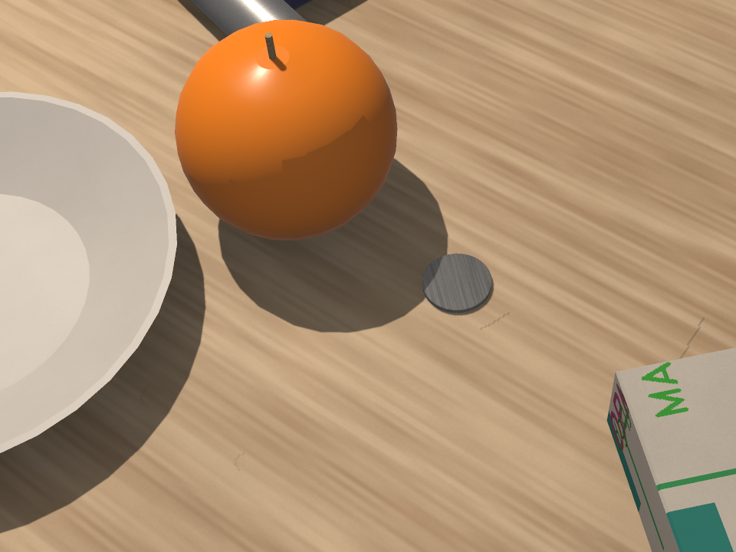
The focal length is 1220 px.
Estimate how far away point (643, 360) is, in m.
0.421
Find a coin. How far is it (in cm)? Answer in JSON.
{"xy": [457, 283], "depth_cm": 44.3}
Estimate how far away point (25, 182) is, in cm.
48.1
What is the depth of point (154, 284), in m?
0.429
